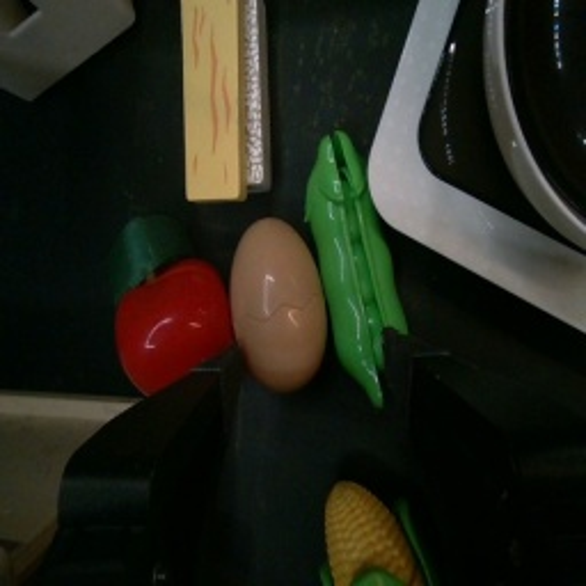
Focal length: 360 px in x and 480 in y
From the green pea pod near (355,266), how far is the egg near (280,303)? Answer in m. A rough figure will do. 0.04
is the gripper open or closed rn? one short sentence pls The gripper is open.
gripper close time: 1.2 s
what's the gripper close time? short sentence The gripper close time is 1.2 s.
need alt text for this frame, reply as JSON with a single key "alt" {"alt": "Wrist camera view of toy food on a dark surface, including an egg, a green pea pod, a corn cob and a shiny red item, with black gripper jaws at the bottom."}
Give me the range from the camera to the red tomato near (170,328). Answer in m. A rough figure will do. 0.16
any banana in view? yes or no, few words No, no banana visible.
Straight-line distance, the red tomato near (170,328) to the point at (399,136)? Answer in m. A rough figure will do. 0.12
